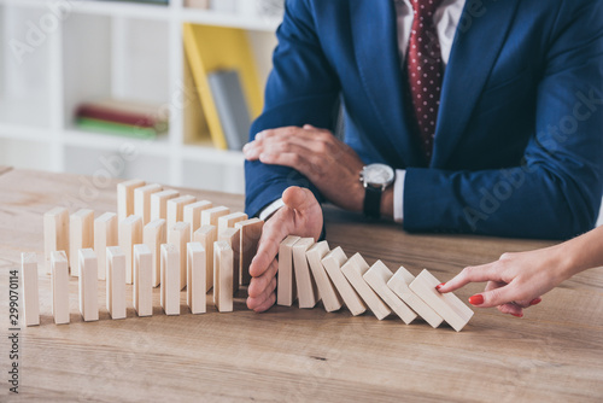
From the lens, the upright wooden block at (88, 285) is about 1.16 m away.
From the lens, the wristwatch is about 1.47 m away.
From the lens, the point at (64, 188) is about 1.52 m away.
